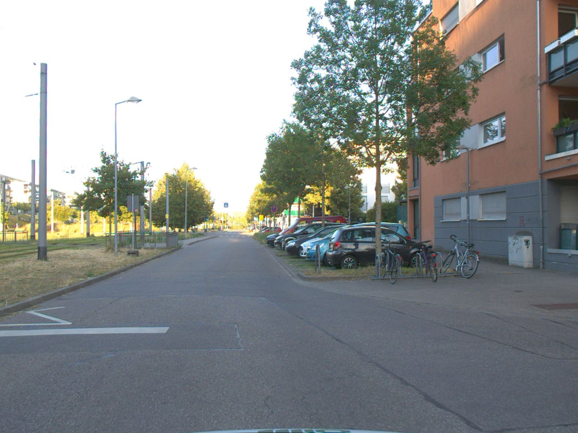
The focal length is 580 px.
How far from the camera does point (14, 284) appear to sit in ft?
49.0

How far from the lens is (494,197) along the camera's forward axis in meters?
23.2

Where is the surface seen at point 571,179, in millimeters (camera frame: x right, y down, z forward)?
(9098, -1127, 19065)

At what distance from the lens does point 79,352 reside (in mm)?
7177

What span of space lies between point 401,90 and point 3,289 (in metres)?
11.9

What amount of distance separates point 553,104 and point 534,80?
127cm

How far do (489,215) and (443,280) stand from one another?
854 centimetres

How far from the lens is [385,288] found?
15.1 metres

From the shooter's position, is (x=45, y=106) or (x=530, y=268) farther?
(x=45, y=106)

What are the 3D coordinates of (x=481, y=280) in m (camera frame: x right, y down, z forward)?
(5.21, 1.66, 15.92)

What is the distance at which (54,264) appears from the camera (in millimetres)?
21202

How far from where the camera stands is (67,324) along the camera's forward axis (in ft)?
30.6

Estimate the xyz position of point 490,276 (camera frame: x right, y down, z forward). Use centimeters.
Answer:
(578, 165, 1696)

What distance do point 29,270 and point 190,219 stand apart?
59.2 m

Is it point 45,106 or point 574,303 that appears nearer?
point 574,303

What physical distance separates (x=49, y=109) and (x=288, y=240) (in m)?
14.4

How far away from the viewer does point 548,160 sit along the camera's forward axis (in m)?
18.8

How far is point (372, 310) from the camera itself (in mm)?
11232

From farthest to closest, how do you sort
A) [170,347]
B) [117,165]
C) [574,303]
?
[117,165] > [574,303] > [170,347]

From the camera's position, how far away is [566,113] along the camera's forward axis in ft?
71.8

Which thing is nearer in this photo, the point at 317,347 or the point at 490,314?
the point at 317,347

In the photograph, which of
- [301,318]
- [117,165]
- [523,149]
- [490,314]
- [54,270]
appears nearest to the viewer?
[301,318]

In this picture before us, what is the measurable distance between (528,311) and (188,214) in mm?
67110
